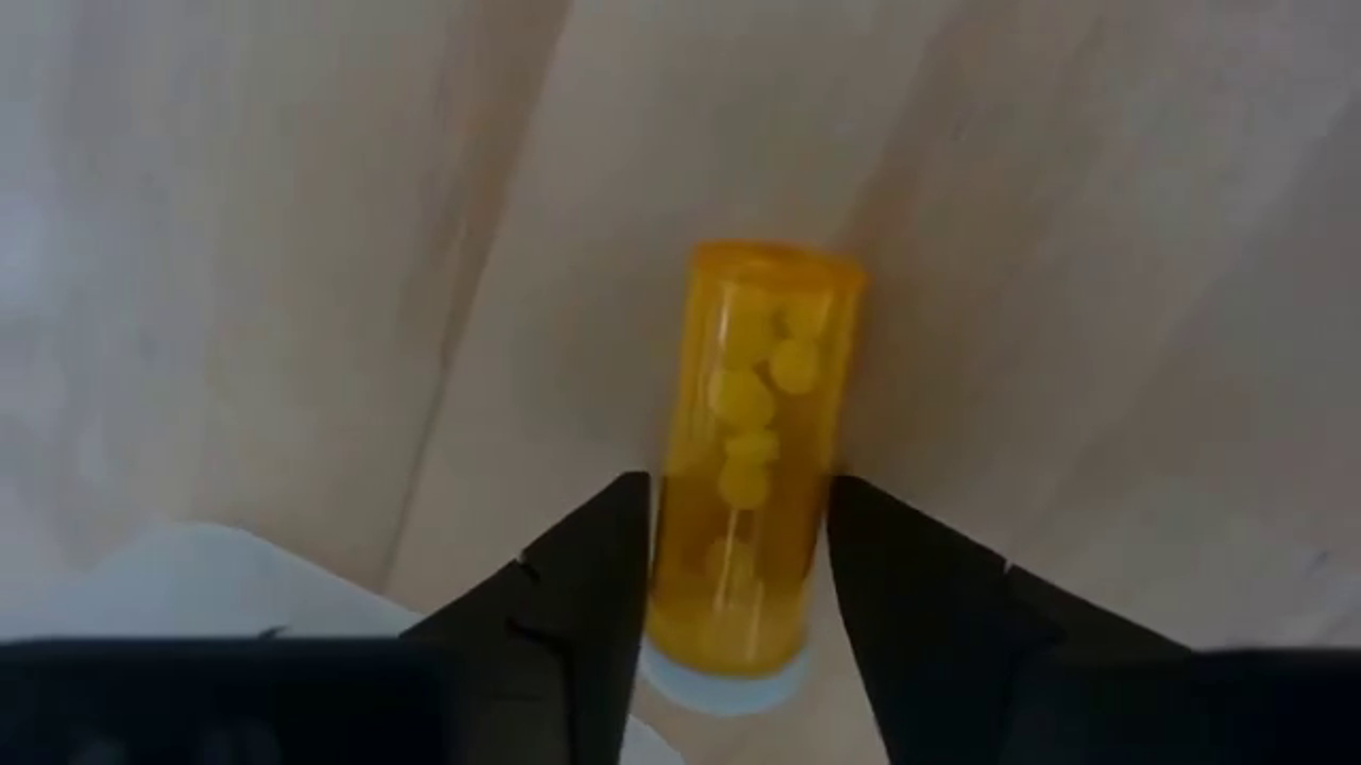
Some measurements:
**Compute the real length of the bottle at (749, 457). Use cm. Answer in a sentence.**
My estimate is 6.7 cm.

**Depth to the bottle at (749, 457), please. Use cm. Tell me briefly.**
9.0 cm from the camera.

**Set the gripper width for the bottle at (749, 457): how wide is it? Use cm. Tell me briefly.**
Maybe 2.3 cm.

